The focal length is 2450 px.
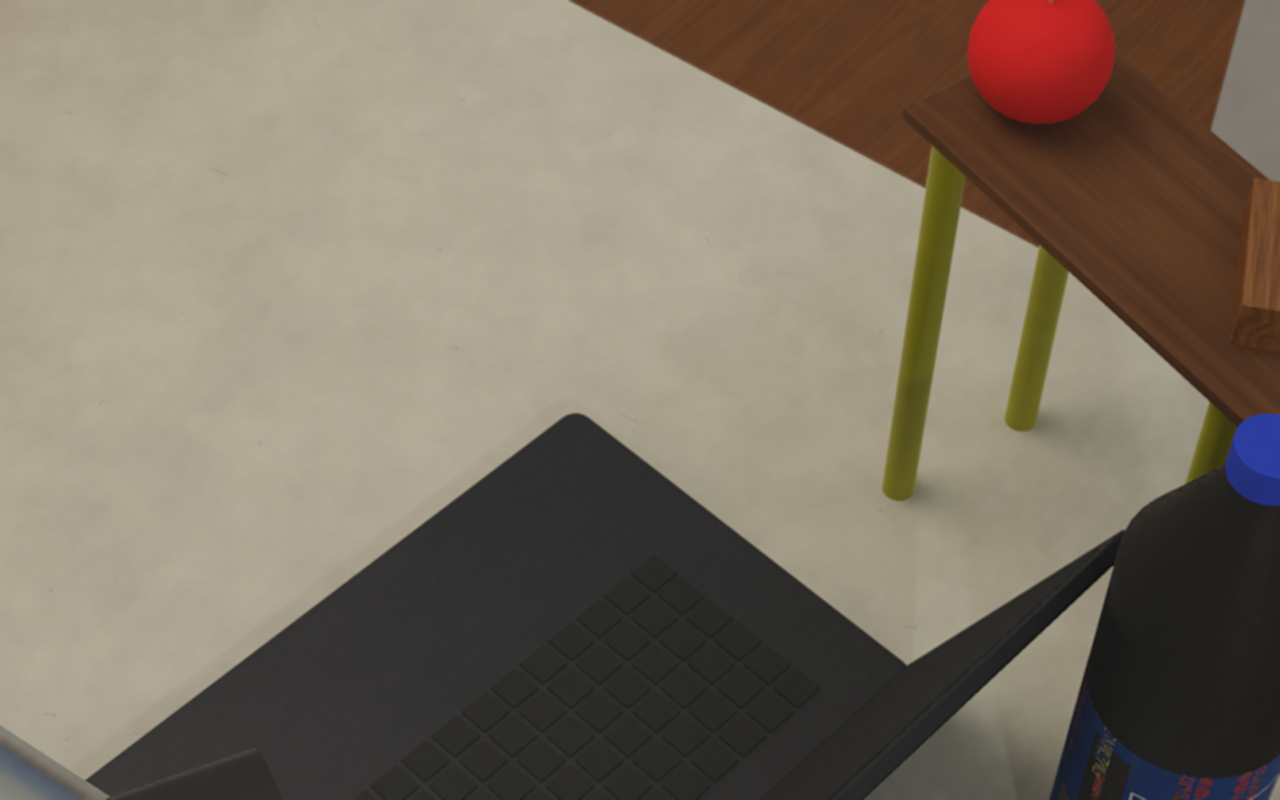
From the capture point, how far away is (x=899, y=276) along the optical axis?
1358 mm

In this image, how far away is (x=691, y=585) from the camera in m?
1.204

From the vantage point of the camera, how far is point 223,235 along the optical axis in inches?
53.94

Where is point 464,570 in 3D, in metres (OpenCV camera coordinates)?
(-0.087, 0.084, 1.209)

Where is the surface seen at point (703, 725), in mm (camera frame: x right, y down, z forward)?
(30, 153, 1154)

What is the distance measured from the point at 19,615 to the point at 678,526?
0.328m

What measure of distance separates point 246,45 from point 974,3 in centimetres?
138.2

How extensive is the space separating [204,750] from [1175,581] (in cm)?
47.2

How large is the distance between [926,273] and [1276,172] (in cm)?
67.2

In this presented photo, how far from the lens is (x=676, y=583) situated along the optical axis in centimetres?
120.5

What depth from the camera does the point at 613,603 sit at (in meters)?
1.197

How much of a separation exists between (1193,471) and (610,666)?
1.009ft

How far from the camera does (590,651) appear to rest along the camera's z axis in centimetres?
118.0

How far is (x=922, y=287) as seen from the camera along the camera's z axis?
1.135 metres

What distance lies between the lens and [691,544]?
122.2cm

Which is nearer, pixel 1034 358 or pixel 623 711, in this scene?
pixel 623 711

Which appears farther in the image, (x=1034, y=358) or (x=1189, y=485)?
(x=1034, y=358)

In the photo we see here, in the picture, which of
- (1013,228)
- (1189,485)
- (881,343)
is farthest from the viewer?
(1013,228)

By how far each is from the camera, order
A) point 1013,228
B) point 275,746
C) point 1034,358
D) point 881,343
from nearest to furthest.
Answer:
point 275,746 < point 1034,358 < point 881,343 < point 1013,228

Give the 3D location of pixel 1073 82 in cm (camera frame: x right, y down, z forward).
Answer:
(18.2, -13.4, 103.0)

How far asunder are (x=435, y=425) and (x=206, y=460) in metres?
0.120

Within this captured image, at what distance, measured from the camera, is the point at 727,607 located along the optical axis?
1.197m
